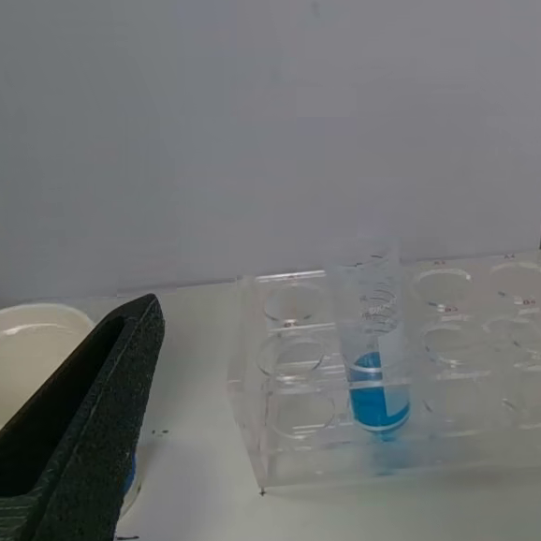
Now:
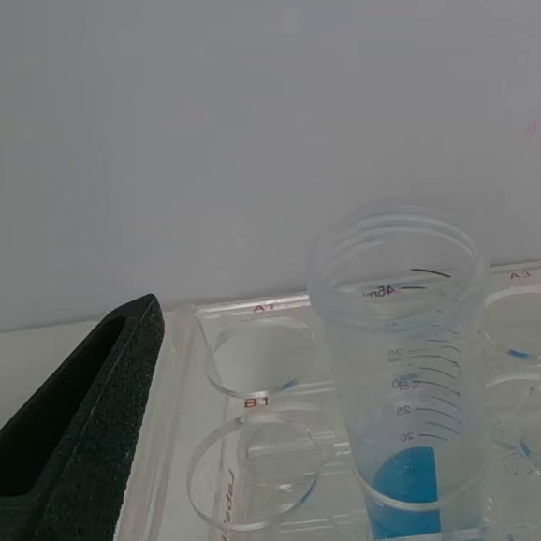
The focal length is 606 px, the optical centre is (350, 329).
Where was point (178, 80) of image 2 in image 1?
[237, 133]
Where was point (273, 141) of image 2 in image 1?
[296, 172]
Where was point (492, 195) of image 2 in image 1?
[442, 210]
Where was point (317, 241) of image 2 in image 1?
[323, 238]
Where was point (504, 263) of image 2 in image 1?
[451, 257]
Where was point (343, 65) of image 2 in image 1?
[343, 127]
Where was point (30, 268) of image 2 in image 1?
[125, 250]
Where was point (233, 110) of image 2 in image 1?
[271, 152]
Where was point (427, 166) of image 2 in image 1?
[397, 190]
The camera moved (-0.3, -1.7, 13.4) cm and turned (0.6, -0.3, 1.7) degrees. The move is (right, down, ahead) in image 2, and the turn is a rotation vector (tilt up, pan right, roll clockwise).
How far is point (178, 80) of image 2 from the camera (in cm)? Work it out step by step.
Same point in image 1: (237, 133)
Lens distortion: small
With the camera's turn undone = (237, 133) rotated by (-0.6, 0.3, -1.7) degrees = (235, 144)
Disparity in y = 144 - 80 = 64 px
Pixels from centre = 144 - 329 = -185 px
Depth = (focal length · move down - pixels from centre · move ahead) / disparity = (606 · (-1.7) - (-185) · 13.4) / 64 = (-1030.2 - (-2479)) / 64 = 1448.8 / 64 = 22.6 cm
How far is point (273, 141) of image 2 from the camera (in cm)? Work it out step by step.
Same point in image 1: (296, 172)
Lens distortion: small
With the camera's turn undone = (296, 172) rotated by (-0.6, 0.3, -1.7) degrees = (295, 180)
Disparity in y = 180 - 141 = 39 px
Pixels from centre = 180 - 329 = -149 px
Depth = (focal length · move down - pixels from centre · move ahead) / disparity = (606 · (-1.7) - (-149) · 13.4) / 39 = (-1030.2 - (-1996.6)) / 39 = 966.4 / 39 = 24.8 cm
